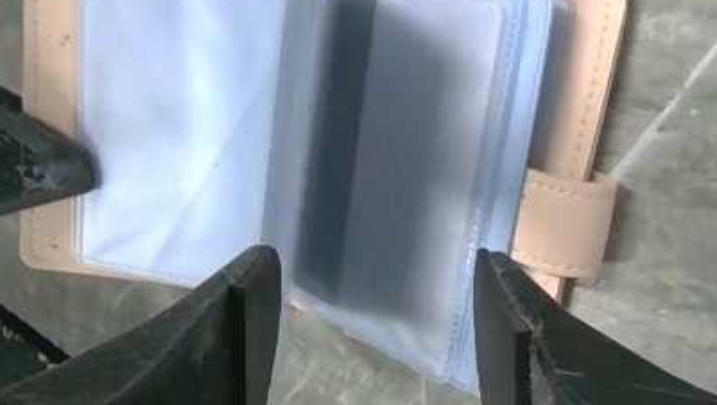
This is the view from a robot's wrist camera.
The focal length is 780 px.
the opened holder at (171, 90) depth (from camera): 20.9 centimeters
point (110, 305) z-depth: 28.7 centimeters
the banded card at (366, 160) camera depth: 19.7 centimeters
est. distance the opened holder at (171, 90) to the banded card at (366, 160): 5.7 centimeters
depth margin point (207, 8) over point (511, 289): 8.5 centimeters
depth reading for point (531, 155): 17.9 centimeters
